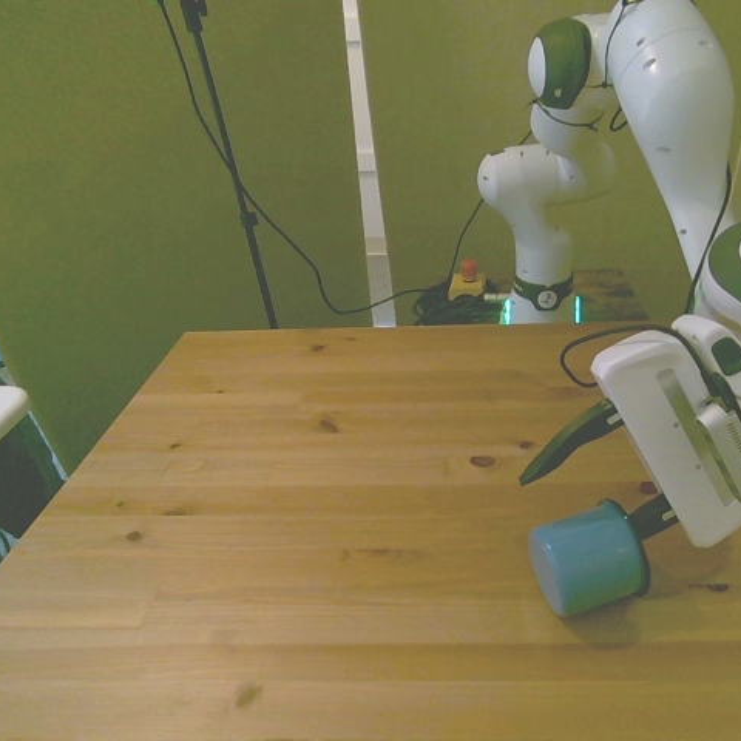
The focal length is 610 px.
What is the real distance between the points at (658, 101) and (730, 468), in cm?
37.0
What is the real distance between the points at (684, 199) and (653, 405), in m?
0.290
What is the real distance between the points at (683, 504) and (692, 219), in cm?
32.3
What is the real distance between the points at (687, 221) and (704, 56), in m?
0.162
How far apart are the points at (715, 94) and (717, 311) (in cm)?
22.7
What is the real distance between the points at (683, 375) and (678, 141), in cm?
27.9
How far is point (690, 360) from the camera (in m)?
0.481
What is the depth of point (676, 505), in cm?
52.5
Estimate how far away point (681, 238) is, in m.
0.675
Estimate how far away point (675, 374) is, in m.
0.495
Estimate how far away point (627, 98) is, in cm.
65.9
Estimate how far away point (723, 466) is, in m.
0.516
